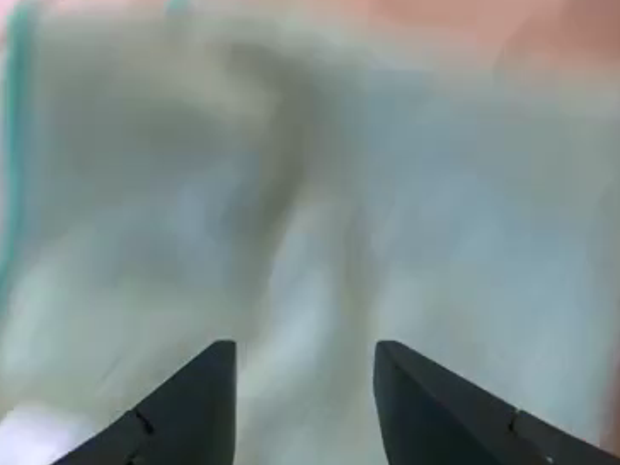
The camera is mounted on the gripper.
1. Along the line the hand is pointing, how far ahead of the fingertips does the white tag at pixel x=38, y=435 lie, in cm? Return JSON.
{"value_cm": 4}
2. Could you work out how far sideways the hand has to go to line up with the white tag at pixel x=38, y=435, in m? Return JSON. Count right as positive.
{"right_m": -0.08}
